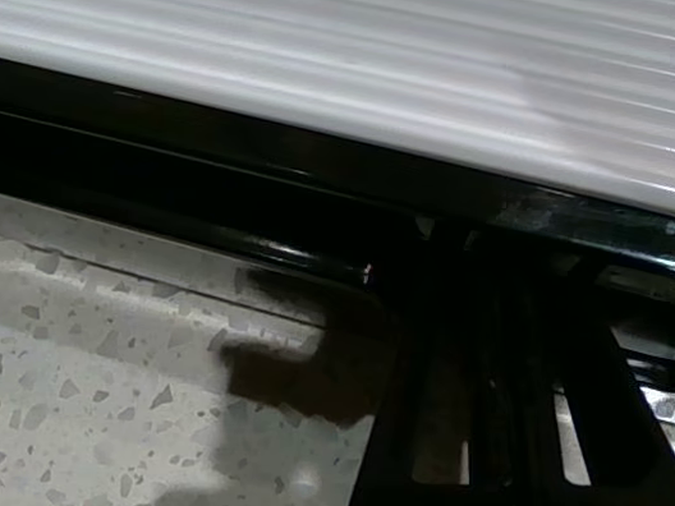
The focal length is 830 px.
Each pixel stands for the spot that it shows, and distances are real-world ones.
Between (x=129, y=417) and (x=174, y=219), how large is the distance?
64 mm

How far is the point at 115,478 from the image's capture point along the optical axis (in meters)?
0.165

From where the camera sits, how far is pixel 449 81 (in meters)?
0.104

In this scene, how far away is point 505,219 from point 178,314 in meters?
0.094

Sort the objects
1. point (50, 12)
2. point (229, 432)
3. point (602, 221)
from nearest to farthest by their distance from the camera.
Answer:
point (602, 221), point (50, 12), point (229, 432)

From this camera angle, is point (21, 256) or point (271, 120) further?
point (21, 256)

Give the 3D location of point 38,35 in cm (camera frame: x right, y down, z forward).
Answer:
(-3.9, -2.9, 11.6)

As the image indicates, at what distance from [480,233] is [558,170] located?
0.016m

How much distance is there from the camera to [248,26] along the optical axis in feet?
0.364

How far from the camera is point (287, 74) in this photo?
0.353 ft

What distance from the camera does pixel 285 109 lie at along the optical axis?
0.106 meters

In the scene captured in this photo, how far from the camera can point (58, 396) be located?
0.172 m

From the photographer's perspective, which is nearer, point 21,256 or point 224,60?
point 224,60

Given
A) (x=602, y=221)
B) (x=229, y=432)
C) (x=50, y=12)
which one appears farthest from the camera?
(x=229, y=432)

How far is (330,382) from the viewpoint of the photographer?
163 millimetres

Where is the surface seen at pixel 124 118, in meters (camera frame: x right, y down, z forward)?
(-0.027, -0.017, 0.110)

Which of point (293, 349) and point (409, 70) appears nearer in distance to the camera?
point (409, 70)

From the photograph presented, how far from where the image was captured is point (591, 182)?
9.6 cm

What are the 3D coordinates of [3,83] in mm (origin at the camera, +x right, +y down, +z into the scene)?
(-43, -22, 114)

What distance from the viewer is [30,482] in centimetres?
16.7

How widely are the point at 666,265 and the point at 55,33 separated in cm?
8.4
